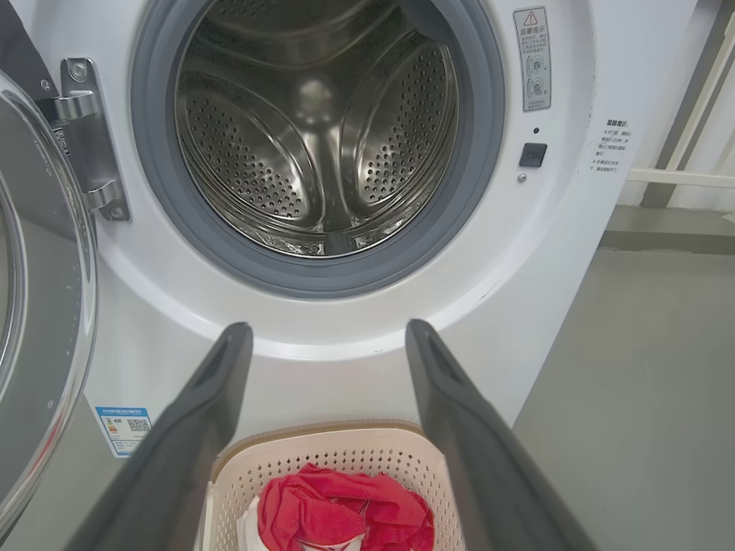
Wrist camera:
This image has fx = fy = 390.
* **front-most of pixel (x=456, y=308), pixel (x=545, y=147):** pixel (x=545, y=147)
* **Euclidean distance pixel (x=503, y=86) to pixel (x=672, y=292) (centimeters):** 129.2
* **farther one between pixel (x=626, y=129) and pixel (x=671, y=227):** pixel (x=671, y=227)
